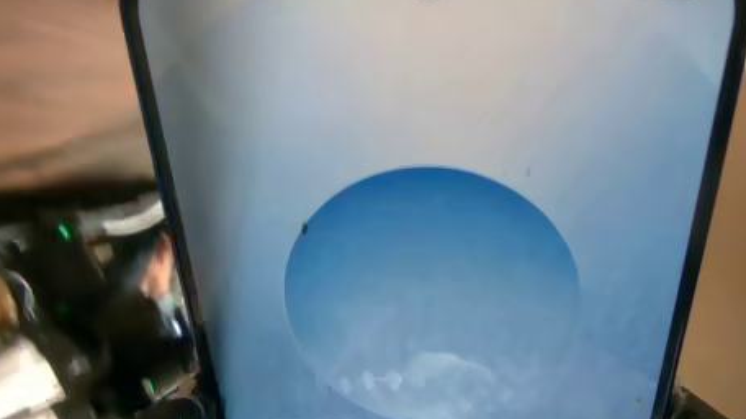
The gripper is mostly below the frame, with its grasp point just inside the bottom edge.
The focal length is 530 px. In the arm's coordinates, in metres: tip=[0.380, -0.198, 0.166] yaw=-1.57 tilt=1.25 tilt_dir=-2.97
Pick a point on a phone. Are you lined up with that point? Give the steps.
Phone: pixel (435, 99)
Going straight down, the gripper lands at: (437, 411)
Error right in the image: about 0.025 m
Error up in the image: about 0.019 m
Image right, in the arm's axes = (cos(yaw), sin(yaw)) = (cos(-1.57), sin(-1.57)) = (0.001, -1.000)
Image up, in the arm's axes = (-sin(yaw), cos(yaw)) = (1.000, 0.001)
Move = error right * image right + error up * image up = 0.025 * (0.001, -1.000) + 0.019 * (1.000, 0.001) = (0.019, -0.025) m
Target = tip + move = (0.380, -0.198) + (0.019, -0.025) = (0.399, -0.223) m
Length of the move = sqrt(0.019^2 + (-0.025)^2) = 0.031 m
Lined up (within 0.02 m)? 0.031 >= 0.02, so no
